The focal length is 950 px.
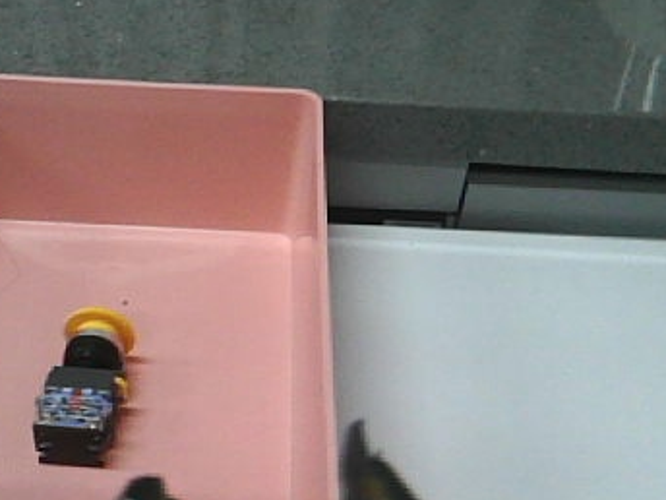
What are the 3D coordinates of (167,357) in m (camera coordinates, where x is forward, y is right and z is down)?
(0.518, -0.091, 0.059)

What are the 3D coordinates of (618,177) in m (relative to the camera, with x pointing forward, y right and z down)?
(0.634, 0.181, -0.046)

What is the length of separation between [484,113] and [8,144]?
28.8 centimetres

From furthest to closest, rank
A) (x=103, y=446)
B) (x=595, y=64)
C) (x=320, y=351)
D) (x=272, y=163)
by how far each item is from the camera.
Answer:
(x=595, y=64)
(x=272, y=163)
(x=103, y=446)
(x=320, y=351)

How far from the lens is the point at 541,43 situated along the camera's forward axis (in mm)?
659

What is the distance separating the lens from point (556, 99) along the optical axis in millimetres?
599

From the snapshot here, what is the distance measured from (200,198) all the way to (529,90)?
21.4cm

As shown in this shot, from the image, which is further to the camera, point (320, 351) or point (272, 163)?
point (272, 163)

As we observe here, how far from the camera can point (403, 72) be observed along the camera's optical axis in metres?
0.611

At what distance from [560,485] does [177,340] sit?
0.706 ft

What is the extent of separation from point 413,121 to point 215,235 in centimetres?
14.1

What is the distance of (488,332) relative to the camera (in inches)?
22.30

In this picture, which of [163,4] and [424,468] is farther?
[163,4]

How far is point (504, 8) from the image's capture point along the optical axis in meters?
0.695

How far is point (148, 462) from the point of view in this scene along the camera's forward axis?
46.2 cm

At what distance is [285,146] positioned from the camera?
1.876ft

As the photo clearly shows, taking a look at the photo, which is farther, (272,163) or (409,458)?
(272,163)

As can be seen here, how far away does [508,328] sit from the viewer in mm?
570

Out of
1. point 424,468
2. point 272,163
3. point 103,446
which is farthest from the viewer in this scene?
point 272,163

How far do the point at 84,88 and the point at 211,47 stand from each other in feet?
0.336

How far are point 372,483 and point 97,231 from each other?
51.4 centimetres

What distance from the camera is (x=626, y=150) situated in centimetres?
60.8

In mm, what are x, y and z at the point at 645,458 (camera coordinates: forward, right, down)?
(505, 159, 107)
